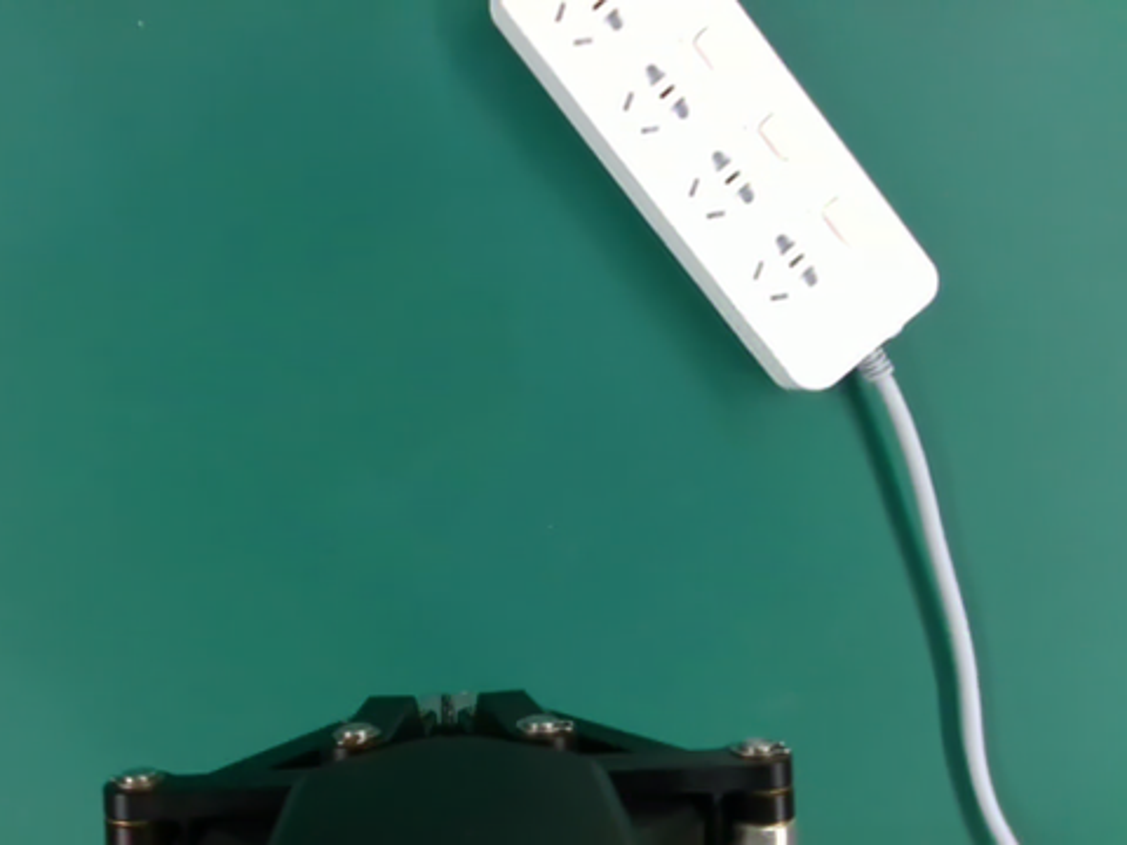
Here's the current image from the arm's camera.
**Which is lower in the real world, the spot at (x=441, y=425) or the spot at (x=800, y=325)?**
spot at (x=441, y=425)

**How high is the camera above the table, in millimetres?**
444

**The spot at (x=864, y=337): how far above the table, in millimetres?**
27

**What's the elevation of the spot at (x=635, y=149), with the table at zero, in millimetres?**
25

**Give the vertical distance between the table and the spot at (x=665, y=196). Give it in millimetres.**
25

